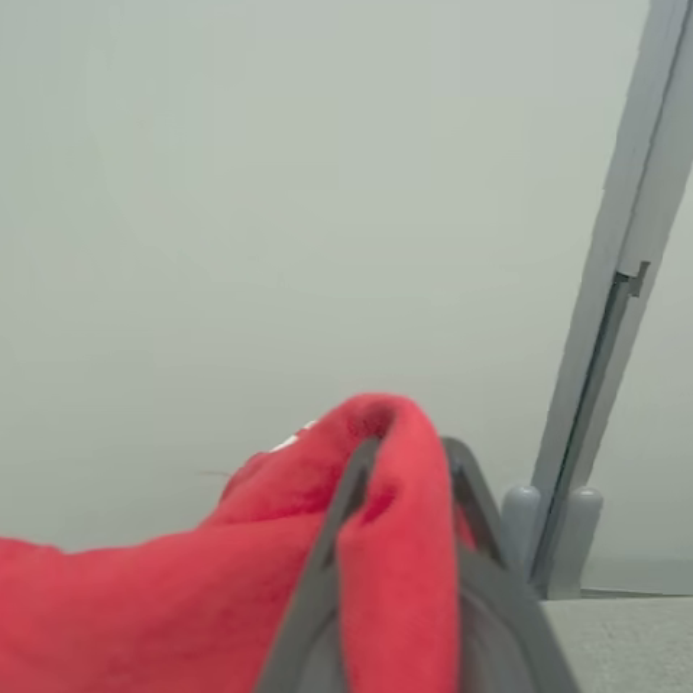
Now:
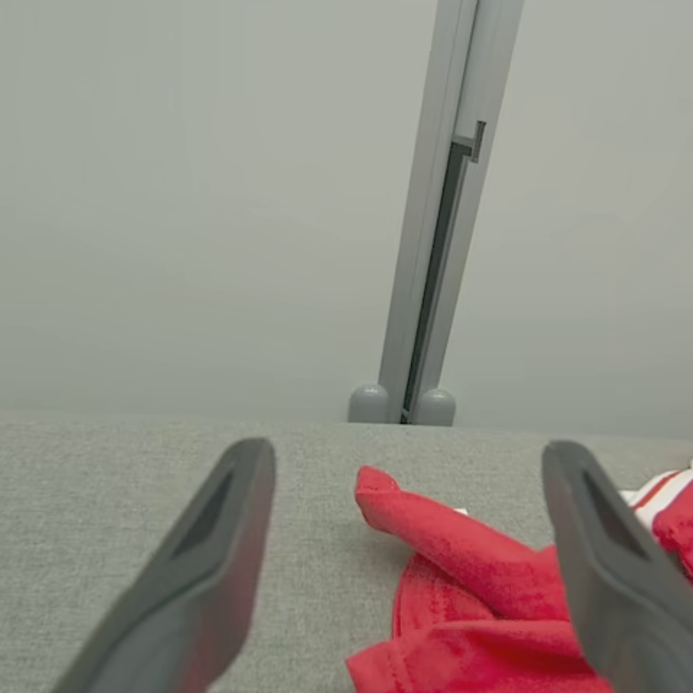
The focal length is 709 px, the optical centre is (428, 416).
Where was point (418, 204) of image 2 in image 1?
[580, 334]
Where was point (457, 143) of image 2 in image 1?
[620, 279]
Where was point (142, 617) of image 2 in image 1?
on the gripper
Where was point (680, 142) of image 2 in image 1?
out of view
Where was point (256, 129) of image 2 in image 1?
[434, 283]
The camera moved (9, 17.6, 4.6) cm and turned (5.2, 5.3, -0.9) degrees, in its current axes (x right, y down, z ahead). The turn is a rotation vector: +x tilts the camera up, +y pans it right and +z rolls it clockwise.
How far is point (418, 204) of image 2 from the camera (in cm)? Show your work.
Same point in image 1: (580, 334)
Lens distortion: small
Without the rotation = (580, 334) rotated by (-5.2, -5.3, 0.9) degrees = (513, 401)
Shift in y = 401 - 204 = 197 px
Pixels from centre = 401 - 416 = -15 px
Depth = (focal length * move down - pixels from centre * move ahead) / shift = (709 * 17.6 - (-15) * 4.6) / 197 = (12478.4 - (-69)) / 197 = 12547.4 / 197 = 63.7 cm
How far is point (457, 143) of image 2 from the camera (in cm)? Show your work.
Same point in image 1: (620, 279)
Lens distortion: small
Without the rotation = (620, 279) rotated by (-5.2, -5.3, 0.9) degrees = (551, 349)
Shift in y = 349 - 143 = 206 px
Pixels from centre = 349 - 416 = -67 px
Depth = (focal length * move down - pixels from centre * move ahead) / shift = (709 * 17.6 - (-67) * 4.6) / 206 = (12478.4 - (-308.2)) / 206 = 12786.6 / 206 = 62.1 cm
